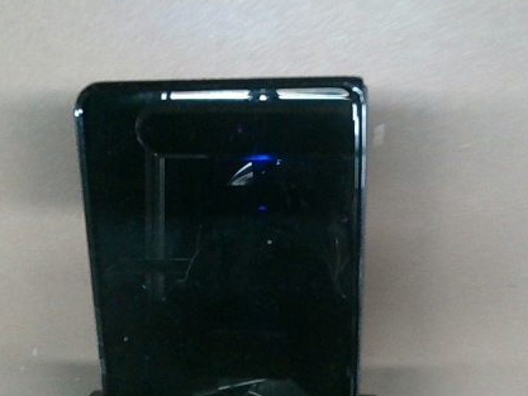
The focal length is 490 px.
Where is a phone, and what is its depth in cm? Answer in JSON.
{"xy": [224, 185], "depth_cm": 11.7}
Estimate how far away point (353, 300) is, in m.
0.124
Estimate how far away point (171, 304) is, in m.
0.126
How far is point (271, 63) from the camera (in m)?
0.131
